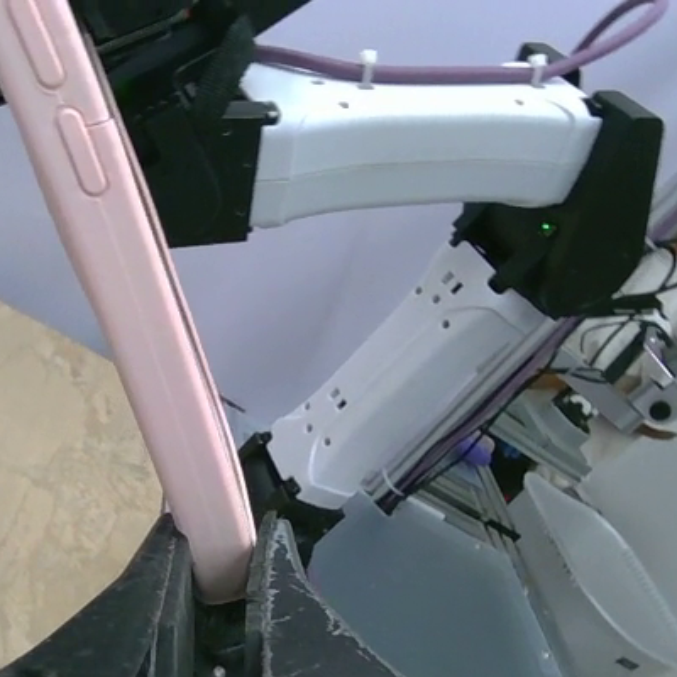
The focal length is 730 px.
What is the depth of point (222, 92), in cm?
27.8
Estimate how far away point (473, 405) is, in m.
0.84
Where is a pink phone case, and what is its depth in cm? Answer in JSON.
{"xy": [41, 58], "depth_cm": 9.0}
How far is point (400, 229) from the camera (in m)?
0.74
